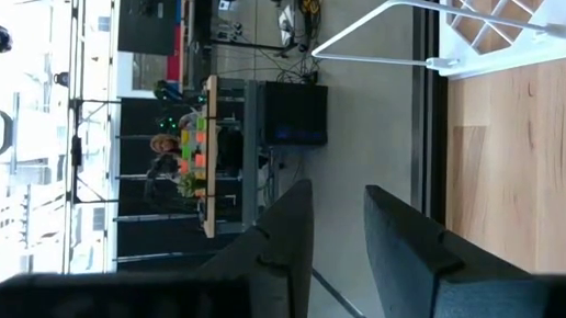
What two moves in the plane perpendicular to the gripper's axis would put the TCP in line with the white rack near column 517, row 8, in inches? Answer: 6.0 inches to the right, then 2.2 inches up
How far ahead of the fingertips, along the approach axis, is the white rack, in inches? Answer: 7.8 inches
